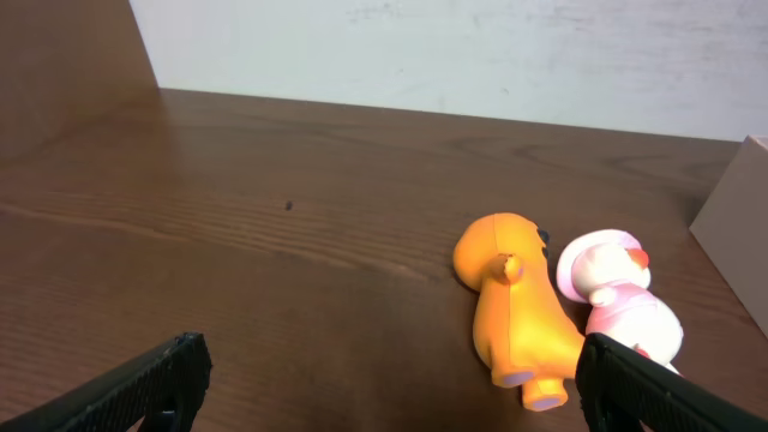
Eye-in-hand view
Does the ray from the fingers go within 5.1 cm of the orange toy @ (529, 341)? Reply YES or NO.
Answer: NO
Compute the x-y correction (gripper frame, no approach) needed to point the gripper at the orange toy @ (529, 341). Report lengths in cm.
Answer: To center the orange toy @ (529, 341) on the tool axis, the gripper moves 8.2 cm to the right and 9.0 cm down.
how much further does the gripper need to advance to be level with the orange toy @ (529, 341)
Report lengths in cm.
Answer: The fingertips would come level with the orange toy @ (529, 341) after a forward move of 9.8 cm.
